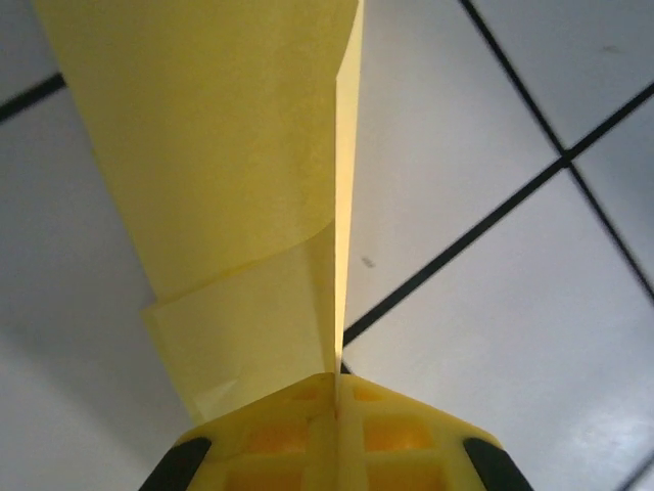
what is distance of pixel (52, 458) to the camera
102 millimetres.

Which of these two is further from the camera: pixel (385, 413), pixel (82, 26)?
Pixel (82, 26).

In the actual world, pixel (82, 26) is how far from pixel (144, 38)?
16 millimetres.

What depth does the camera see the paper at (226, 153) at?
110 millimetres.

